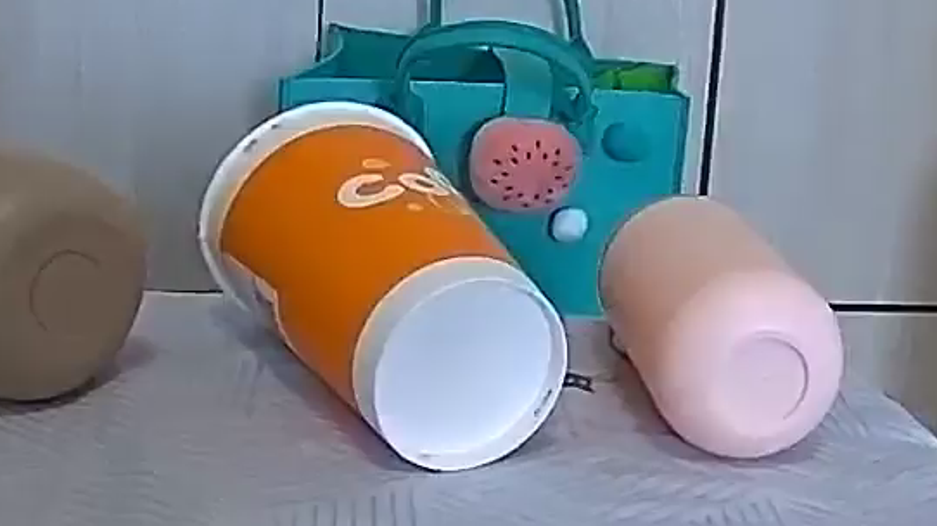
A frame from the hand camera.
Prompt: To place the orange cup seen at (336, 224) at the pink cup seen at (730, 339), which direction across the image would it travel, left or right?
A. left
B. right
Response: B

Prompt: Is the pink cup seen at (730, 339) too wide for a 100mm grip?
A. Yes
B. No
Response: B

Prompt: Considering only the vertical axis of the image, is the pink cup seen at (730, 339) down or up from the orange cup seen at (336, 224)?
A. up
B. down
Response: B

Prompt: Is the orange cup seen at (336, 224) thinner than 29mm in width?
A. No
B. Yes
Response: A

